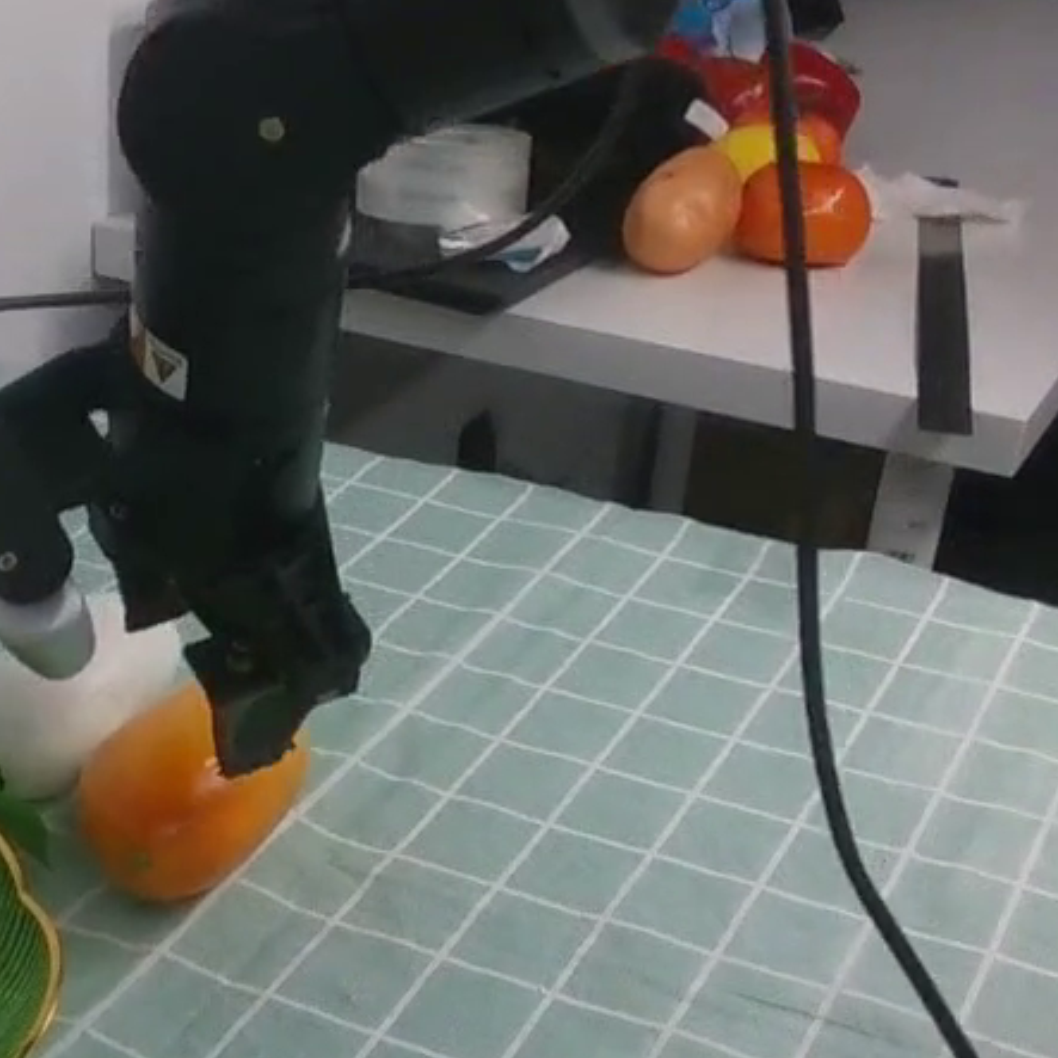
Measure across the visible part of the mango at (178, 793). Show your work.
Physical span ≈ 6.1 cm
Endpoints: (110, 736), (251, 854)
Span in the image = √((251 - 110)² + (854 - 736)²) = 184 px
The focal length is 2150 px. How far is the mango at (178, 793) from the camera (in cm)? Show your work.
Depth = focal length · physical span / span in the image = 2150 · 6.1 / 184 = 71.3 cm
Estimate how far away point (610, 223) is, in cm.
135.0
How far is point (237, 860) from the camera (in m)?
0.726
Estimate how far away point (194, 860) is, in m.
0.706
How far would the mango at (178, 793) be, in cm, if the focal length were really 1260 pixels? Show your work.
Depth = focal length · physical span / span in the image = 1260 · 6.1 / 184 = 41.8 cm
